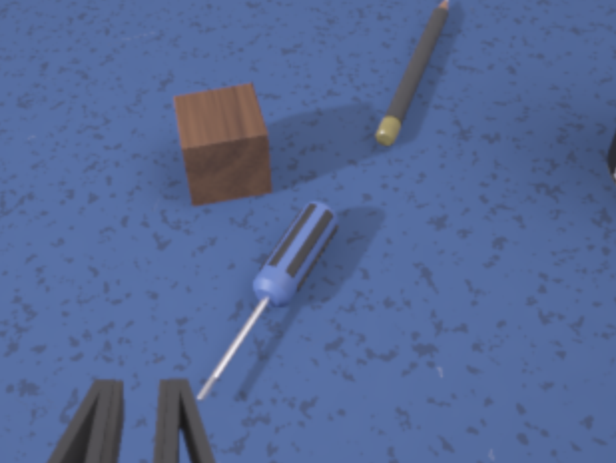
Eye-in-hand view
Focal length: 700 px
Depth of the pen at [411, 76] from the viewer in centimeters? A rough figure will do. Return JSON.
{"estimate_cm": 37}
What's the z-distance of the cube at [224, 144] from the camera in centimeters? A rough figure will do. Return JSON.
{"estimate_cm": 30}
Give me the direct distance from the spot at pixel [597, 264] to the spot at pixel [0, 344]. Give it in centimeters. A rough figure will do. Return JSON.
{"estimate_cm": 25}
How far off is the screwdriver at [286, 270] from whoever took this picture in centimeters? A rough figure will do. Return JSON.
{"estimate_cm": 28}
